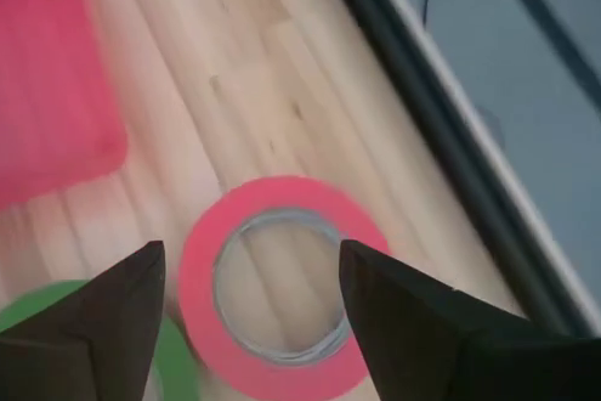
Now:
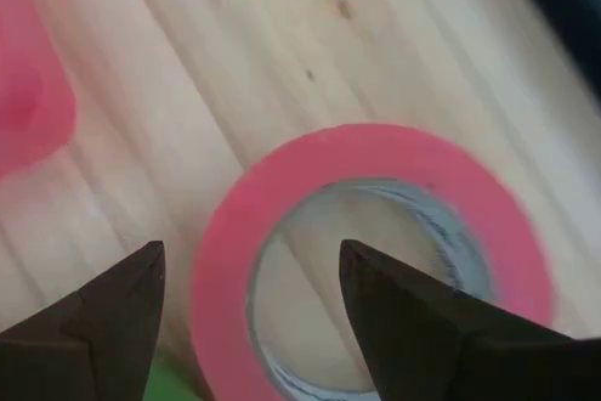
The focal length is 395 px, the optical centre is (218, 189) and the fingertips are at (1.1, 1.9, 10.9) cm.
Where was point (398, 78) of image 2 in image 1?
[325, 155]
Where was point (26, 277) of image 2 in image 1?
[80, 253]
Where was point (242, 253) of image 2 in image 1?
[212, 244]
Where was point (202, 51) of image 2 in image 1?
[209, 125]
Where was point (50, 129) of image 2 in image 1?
[110, 158]
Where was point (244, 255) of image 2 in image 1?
[214, 246]
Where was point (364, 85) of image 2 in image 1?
[303, 155]
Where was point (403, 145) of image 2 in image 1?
[318, 191]
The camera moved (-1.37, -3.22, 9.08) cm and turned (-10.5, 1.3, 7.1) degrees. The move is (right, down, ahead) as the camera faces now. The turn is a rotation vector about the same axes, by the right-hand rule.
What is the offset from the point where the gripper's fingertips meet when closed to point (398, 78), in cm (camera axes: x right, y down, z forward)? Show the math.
Same point in image 1: (325, 155)
Lens distortion: small
Without the rotation = (325, 155) rotated by (10.5, -1.3, -7.1) degrees = (309, 68)
Disparity in x = 309 - 398 = -89 px
Pixels from centre = 309 - 218 = 91 px
Depth = (focal length · move right - pixels from centre · move ahead) / disparity = (395 · (-1.37) - 91 · 9.08) / (-89) = (-541.15 - 826.28) / (-89) = -1367.43 / (-89) = 15.4 cm
Right of the camera = (x - centre x) · depth / focal length = (398 - 218) · 15.4 / 395 = 7.0 cm
Down from the camera = (y - centre y) · depth / focal length = (78 - 189) · 15.4 / 395 = -4.3 cm
From the fingertips = (right, down, depth) - fingertips = (7.0, -4.3, 15.4) - (1.1, 1.9, 10.9) = (5.9, -6.2, 4.5) cm
Between the fingers? no
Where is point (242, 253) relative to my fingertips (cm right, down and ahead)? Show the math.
Same point in image 1: (212, 244)
Lens distortion: small
Without the rotation = (212, 244) rotated by (10.5, -1.3, -7.1) degrees = (205, 172)
Disparity in y = 172 - 253 = -81 px
Pixels from centre = 172 - 189 = -17 px
Depth = (focal length · move down - pixels from centre · move ahead) / disparity = (395 · (-3.22) - (-17) · 9.08) / (-81) = (-1271.9 - (-154.36)) / (-81) = -1117.54 / (-81) = 13.8 cm
Right of the camera = (x - centre x) · depth / focal length = (242 - 218) · 13.8 / 395 = 0.8 cm
Down from the camera = (y - centre y) · depth / focal length = (253 - 189) · 13.8 / 395 = 2.2 cm
From the fingertips = (right, down, depth) - fingertips = (0.8, 2.2, 13.8) - (1.1, 1.9, 10.9) = (-0.3, 0.3, 2.9) cm
Between the fingers? no
